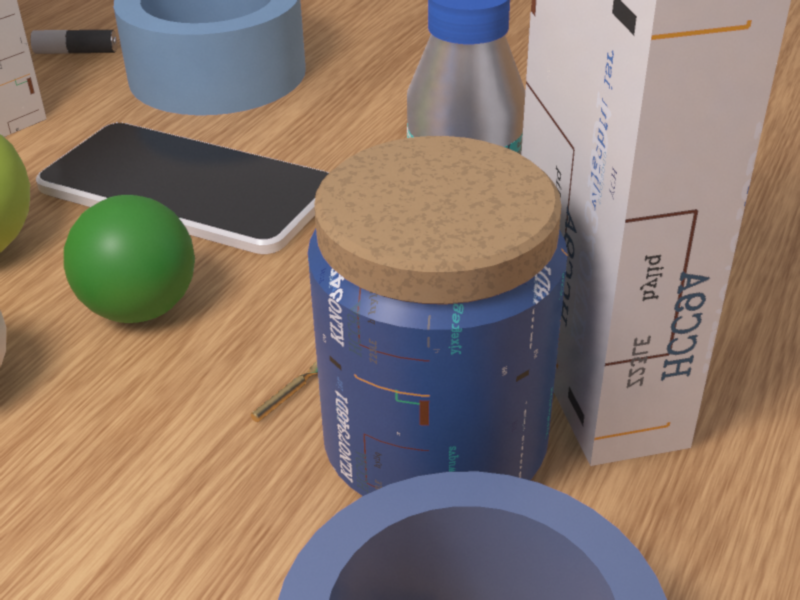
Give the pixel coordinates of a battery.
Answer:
[73,41]

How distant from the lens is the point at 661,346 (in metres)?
0.343

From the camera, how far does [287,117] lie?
1.911 feet

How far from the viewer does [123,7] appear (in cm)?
58.7

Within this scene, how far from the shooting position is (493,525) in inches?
11.86

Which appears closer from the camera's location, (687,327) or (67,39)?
(687,327)

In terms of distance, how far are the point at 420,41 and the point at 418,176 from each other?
0.355 metres

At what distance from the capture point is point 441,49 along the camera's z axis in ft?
1.255

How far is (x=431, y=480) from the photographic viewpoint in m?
0.305

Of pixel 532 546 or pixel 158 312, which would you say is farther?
pixel 158 312

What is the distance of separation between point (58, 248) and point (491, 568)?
0.274 metres

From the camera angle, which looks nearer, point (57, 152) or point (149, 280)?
point (149, 280)

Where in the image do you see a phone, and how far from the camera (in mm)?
[191, 184], 512 mm

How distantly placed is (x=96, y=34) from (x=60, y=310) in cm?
26.0

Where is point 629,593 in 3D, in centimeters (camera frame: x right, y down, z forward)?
(6.0, 7.7, 27.3)

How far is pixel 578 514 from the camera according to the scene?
294mm

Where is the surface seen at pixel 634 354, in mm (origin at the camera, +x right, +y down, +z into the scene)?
(77, 18, 343)

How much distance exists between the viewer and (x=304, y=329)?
1.431 feet

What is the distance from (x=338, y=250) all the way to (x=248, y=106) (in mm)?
309
